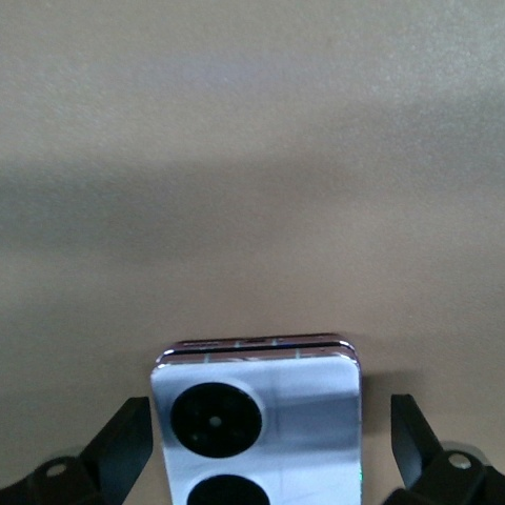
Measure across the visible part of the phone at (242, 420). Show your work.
Real size ≈ 7.0 cm
Opposite edges: (159, 421), (360, 419)
Size in the image = √((360 − 159)² + (421 − 419)²) = 201 px
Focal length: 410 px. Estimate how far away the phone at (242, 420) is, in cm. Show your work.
Distance from the camera = focal length × real size ÷ size in the image = 410 × 7.0 ÷ 201 = 14.3 cm
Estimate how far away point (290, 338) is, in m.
0.149
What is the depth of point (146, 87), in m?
0.125
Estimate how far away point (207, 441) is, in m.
0.141
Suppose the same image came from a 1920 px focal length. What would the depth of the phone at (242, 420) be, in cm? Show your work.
Distance from the camera = focal length × real size ÷ size in the image = 1920 × 7.0 ÷ 201 = 66.9 cm
